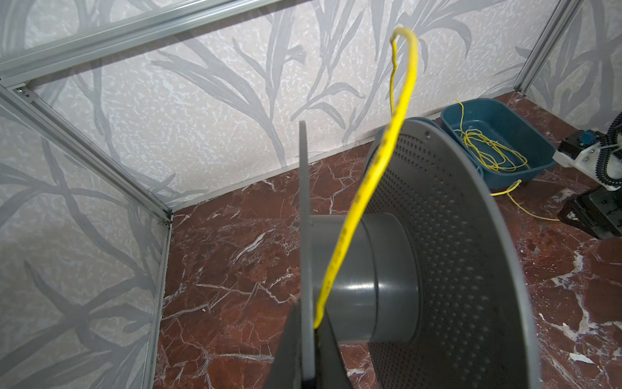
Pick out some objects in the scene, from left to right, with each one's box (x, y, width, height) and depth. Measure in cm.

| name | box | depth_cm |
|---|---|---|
| teal plastic bin | [441, 98, 115, 92] | 59.5 |
| yellow cable | [454, 99, 75, 73] | 57.8 |

